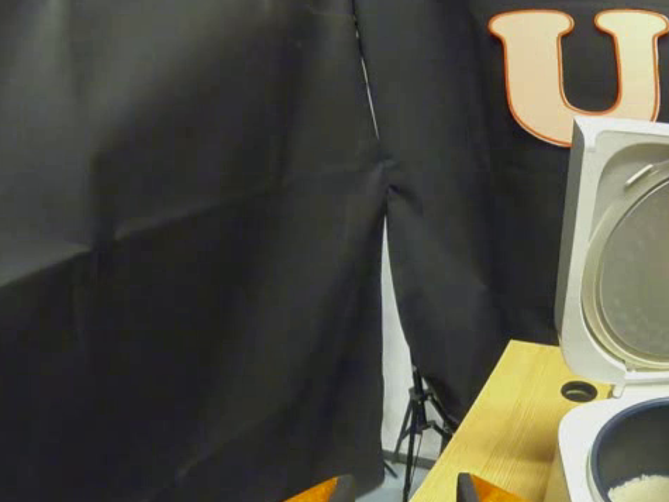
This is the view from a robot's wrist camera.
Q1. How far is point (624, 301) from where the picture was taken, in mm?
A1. 296 millimetres

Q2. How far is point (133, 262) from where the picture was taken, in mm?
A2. 496 millimetres

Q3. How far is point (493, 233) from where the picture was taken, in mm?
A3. 907 millimetres

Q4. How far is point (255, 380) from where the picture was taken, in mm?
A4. 685 millimetres

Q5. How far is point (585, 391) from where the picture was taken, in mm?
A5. 566 millimetres

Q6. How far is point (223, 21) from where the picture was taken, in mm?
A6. 587 millimetres

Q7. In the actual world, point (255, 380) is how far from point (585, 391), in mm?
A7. 517 millimetres

